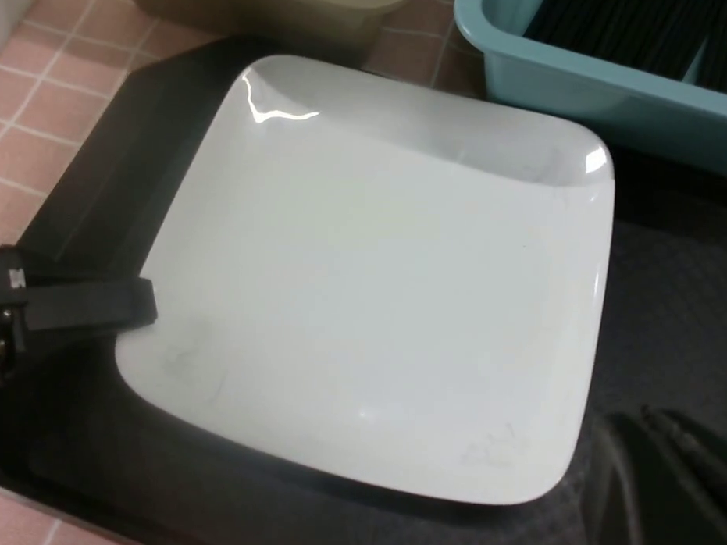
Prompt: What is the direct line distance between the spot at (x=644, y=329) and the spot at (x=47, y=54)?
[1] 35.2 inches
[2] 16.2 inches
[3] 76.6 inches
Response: [2]

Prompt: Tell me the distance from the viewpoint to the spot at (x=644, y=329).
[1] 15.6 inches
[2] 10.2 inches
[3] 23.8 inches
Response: [1]

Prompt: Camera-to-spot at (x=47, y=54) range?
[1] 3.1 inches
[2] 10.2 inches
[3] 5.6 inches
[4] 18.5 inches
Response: [4]

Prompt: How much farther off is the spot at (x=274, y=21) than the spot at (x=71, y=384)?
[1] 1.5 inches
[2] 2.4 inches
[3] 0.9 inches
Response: [2]

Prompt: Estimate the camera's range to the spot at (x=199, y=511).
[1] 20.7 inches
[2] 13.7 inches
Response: [2]

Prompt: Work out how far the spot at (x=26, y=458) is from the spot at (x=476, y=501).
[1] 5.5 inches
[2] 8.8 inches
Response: [2]

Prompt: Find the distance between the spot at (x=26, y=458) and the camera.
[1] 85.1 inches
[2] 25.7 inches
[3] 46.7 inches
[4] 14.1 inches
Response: [4]

